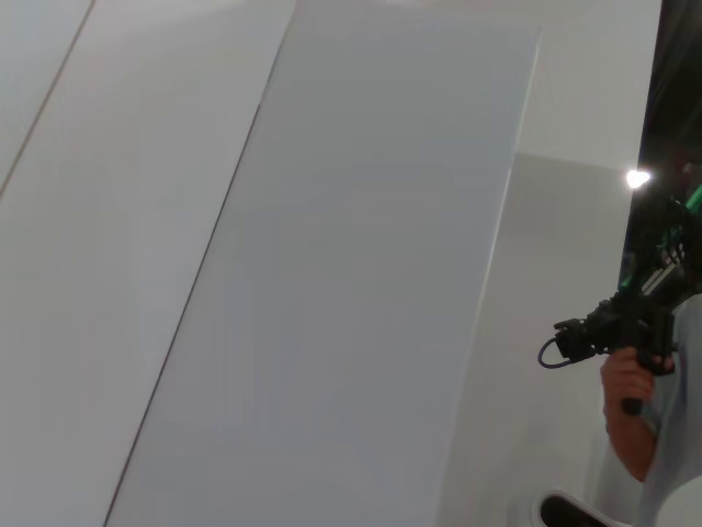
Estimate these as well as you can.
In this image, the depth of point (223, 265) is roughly 0.95 metres.
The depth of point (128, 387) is 0.83 metres.
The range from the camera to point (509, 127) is 0.99 metres.
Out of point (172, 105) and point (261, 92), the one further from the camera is point (261, 92).
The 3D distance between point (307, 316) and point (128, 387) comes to 0.25 metres.
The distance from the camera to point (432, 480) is 0.88 metres.
